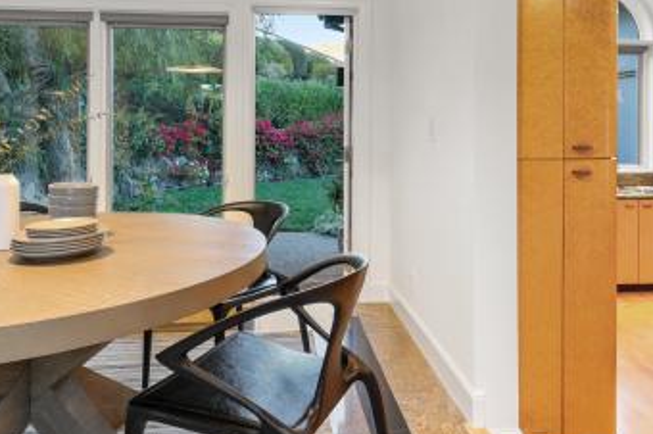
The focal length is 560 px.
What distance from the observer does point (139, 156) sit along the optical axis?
12.6 ft

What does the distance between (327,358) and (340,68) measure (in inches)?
112

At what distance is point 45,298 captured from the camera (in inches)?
45.5

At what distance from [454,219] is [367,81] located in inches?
65.0

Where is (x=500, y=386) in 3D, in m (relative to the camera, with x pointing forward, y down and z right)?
(2.18, 0.60, 0.65)

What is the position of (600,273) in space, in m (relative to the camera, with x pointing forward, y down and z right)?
(2.21, 0.19, 1.06)

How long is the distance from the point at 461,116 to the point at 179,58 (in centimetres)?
230

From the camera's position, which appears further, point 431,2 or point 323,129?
point 323,129

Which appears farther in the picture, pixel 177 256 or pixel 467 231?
pixel 467 231

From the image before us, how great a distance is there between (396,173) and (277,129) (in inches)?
35.1

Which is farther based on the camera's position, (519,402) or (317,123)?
(317,123)

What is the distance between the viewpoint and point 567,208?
217cm

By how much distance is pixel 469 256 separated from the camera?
7.17ft

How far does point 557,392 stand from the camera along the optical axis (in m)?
2.28

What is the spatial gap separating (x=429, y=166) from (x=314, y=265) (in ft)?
4.14

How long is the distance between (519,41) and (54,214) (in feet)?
5.77

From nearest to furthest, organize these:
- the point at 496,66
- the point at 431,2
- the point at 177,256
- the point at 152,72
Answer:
the point at 177,256 < the point at 496,66 < the point at 431,2 < the point at 152,72

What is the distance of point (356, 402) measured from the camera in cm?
243

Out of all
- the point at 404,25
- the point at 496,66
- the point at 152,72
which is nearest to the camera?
the point at 496,66

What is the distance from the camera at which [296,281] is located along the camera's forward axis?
159cm

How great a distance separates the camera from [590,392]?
2.28 metres

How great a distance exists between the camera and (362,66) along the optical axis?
370cm

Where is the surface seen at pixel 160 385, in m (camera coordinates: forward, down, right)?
(1.44, 0.39, -0.40)
